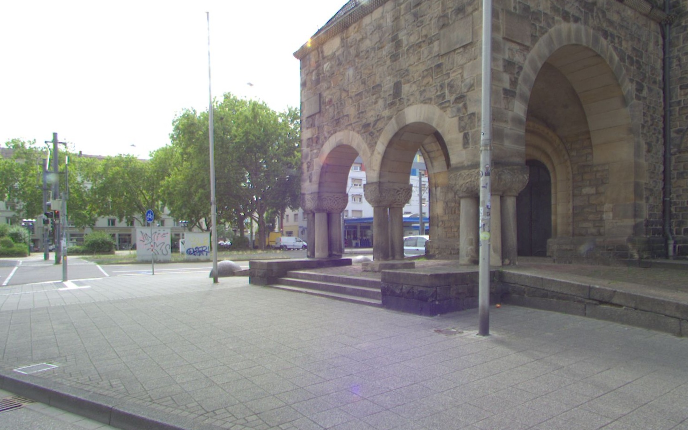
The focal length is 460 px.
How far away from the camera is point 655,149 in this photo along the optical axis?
12.0 meters

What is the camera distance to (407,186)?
11485 mm

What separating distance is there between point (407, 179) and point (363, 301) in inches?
154

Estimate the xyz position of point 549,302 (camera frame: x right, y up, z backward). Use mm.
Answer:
(3325, -1357, -7422)

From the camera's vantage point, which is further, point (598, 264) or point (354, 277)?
point (598, 264)

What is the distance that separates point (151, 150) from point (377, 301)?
78.1 metres

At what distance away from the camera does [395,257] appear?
37.3ft

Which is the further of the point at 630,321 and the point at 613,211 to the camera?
the point at 613,211

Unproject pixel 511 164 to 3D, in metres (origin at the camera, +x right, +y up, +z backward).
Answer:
(3.09, 0.89, -8.63)

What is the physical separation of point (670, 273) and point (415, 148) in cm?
636

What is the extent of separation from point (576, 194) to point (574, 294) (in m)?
6.42

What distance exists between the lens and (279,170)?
56.2 metres

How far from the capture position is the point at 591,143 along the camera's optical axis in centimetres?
1235

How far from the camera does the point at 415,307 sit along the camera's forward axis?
748 centimetres

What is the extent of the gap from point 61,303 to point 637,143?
14.1 metres

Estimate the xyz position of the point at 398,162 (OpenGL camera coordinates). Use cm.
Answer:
(131, 120, -1126)

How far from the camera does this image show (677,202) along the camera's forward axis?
12.2m

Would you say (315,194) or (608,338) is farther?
(315,194)

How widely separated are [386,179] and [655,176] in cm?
693

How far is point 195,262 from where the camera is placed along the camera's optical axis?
28858 mm

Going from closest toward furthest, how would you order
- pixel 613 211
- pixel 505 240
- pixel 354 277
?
pixel 505 240, pixel 354 277, pixel 613 211

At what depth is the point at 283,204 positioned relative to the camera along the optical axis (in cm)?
6711

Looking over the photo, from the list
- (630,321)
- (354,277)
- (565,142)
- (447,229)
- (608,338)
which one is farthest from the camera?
(447,229)
